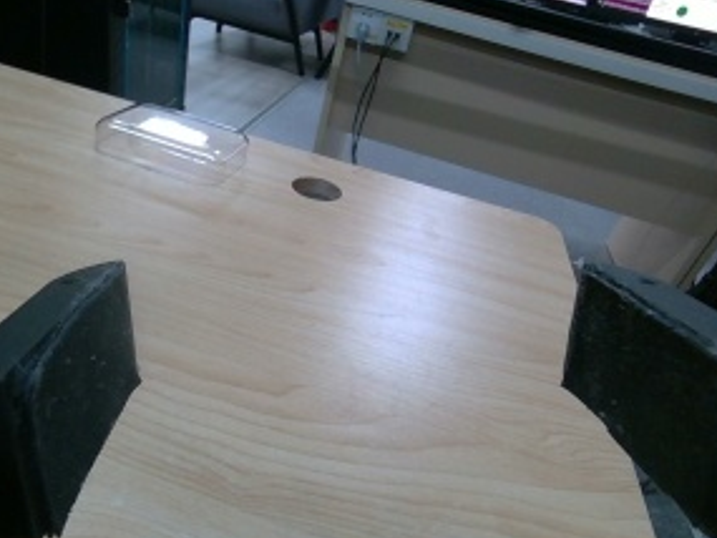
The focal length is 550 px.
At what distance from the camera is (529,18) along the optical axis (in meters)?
1.23

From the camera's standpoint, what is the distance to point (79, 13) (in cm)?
112.4

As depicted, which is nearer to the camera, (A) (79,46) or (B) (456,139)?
(A) (79,46)

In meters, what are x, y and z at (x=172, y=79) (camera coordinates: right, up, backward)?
(-0.530, 0.541, -1.525)

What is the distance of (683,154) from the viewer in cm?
130.7

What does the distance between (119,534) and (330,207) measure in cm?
34.2

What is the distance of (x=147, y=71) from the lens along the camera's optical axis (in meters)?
1.37

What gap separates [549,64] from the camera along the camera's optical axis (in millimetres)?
1254

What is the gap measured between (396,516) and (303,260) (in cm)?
21.4

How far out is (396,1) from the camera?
1.24 metres

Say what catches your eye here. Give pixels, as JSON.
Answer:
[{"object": "clear plastic lid", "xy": [172, 139]}]

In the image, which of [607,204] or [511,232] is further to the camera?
[607,204]

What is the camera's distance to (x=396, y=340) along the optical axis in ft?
1.18

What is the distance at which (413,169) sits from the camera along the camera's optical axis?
4.663ft

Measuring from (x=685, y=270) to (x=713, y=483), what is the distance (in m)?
1.53

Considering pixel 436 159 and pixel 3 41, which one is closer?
pixel 3 41

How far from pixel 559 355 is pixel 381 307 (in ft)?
0.42

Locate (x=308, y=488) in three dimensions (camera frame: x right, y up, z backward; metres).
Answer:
(-0.024, -0.103, -0.252)
